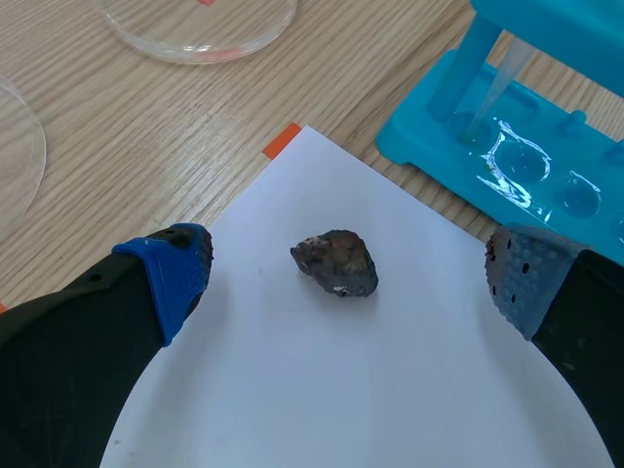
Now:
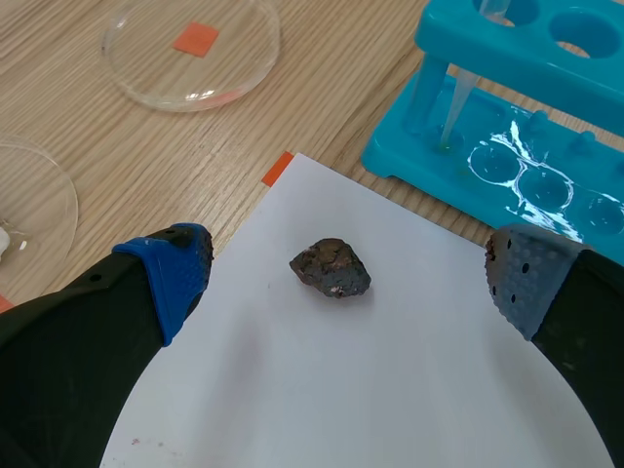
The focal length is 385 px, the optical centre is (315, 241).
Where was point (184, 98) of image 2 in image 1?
[183, 48]
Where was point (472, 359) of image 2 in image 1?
[478, 375]
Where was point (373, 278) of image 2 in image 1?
[381, 277]
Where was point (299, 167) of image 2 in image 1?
[307, 141]
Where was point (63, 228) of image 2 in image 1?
[26, 179]
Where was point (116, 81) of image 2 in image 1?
[106, 18]
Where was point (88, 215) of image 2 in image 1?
[57, 167]
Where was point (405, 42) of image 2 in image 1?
[433, 20]
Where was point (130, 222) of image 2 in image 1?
[106, 181]
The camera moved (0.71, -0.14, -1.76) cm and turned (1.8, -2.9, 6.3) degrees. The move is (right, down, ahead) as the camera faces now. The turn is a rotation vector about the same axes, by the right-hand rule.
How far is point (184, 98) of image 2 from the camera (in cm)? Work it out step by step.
Same point in image 1: (183, 48)
Lens distortion: small
Corrected for the turn = (183, 48) rotated by (-1.8, 2.9, -6.3) degrees = (187, 80)
Parallax in y = 80 − 98 = -18 px
Pixels from centre = 80 − 241 = -161 px
Depth = (focal length × move down − pixels from centre × move ahead) / parallax = (385 × (-0.14) − (-161) × (-1.76)) / (-18) = (-53.9 − 283.36) / (-18) = -337.26 / (-18) = 18.7 cm
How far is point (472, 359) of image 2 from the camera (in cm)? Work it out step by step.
Same point in image 1: (478, 375)
Lens distortion: small
Corrected for the turn = (478, 375) rotated by (-1.8, 2.9, -6.3) degrees = (518, 372)
Parallax in x = 518 − 472 = 46 px
Pixels from centre = 518 − 315 = 203 px
Depth = (focal length × move right − pixels from centre × move ahead) / parallax = (385 × 0.71 − 203 × (-1.76)) / 46 = (273.35 − (-357.28)) / 46 = 630.63 / 46 = 13.7 cm
